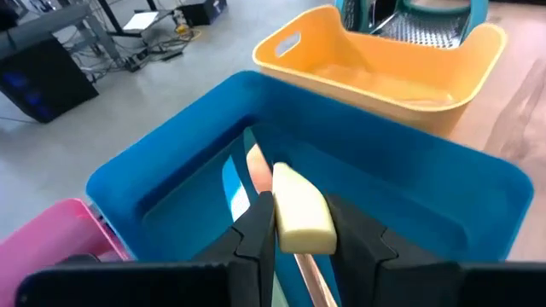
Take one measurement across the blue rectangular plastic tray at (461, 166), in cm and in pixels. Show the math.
Real span: about 29.4 cm
Edge pixels: (101, 166), (513, 165)
Apparent span = sqrt((513 - 101)^2 + (166 - 165)^2) = 412 px
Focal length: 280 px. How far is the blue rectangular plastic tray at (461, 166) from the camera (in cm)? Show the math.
Depth = focal length * real span / apparent span = 280 * 29.4 / 412 = 20.0 cm
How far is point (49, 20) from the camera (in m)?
2.01
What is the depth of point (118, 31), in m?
2.69
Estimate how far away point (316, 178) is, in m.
0.26
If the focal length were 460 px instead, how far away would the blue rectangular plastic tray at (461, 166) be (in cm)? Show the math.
Depth = focal length * real span / apparent span = 460 * 29.4 / 412 = 32.8 cm
